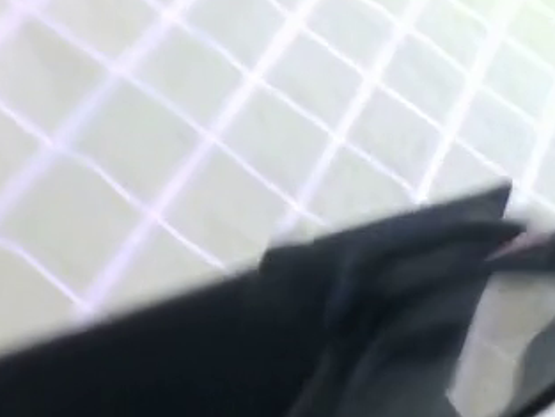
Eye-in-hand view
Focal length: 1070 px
How far is pixel [2, 86] located from pixel [206, 112], in mm? Answer in JSON.
Answer:
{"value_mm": 76}
How far does pixel [554, 139] lie from the point of view of this shot, in mm? Answer in JSON.
Answer:
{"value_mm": 492}
Say how far pixel [234, 235] is from pixel [554, 139]. (Unit: mm) Answer in JSON.
Answer:
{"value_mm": 194}
